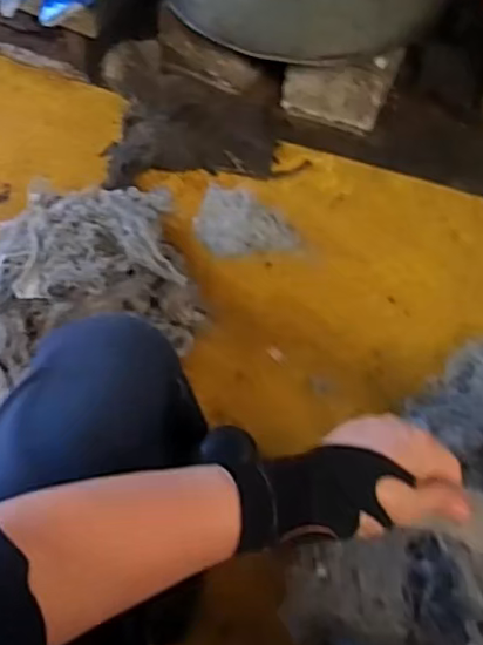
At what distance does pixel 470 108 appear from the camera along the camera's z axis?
1323 millimetres

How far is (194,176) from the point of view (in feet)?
3.982

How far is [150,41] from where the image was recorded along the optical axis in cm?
133.4

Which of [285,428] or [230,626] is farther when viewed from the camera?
[285,428]

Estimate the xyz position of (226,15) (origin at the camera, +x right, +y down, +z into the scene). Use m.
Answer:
(-0.024, -0.511, 1.123)

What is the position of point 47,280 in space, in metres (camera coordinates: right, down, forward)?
(-0.265, -0.059, 0.971)

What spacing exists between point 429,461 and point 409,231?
73.6 cm

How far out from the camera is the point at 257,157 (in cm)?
125.5

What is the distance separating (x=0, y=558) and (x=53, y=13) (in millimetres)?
1034

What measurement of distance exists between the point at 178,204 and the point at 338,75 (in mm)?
360

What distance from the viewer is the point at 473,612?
556 mm

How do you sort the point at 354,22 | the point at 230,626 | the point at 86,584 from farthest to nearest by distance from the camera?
the point at 354,22 > the point at 230,626 > the point at 86,584

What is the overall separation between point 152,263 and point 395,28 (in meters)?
0.565

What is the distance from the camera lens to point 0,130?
1.293 metres

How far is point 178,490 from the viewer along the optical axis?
0.400 metres

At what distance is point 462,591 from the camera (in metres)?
0.548

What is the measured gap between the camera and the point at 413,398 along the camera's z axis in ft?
3.379

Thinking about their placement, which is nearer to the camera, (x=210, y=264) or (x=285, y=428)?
(x=285, y=428)

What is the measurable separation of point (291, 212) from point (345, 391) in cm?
34.0

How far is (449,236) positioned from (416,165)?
10.79 inches

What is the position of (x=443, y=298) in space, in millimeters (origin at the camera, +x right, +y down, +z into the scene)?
(320, -41, 1125)

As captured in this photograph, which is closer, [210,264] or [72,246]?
[72,246]

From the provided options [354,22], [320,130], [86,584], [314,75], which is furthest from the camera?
[320,130]
